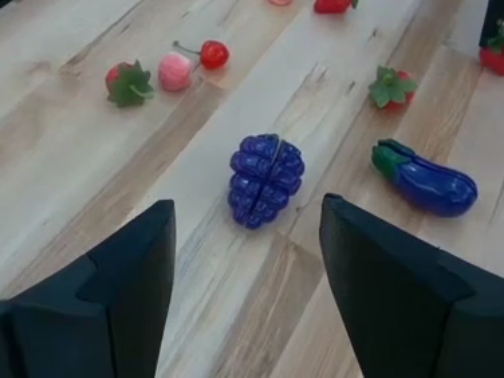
Query: Grasp planning: width of the eggplant? Use mm. Roughly is fine. Just the number.
Result: 32
Query: Find the distance between the eggplant and the camera. Use mm. Roughly is fine. Just the number.
Result: 302
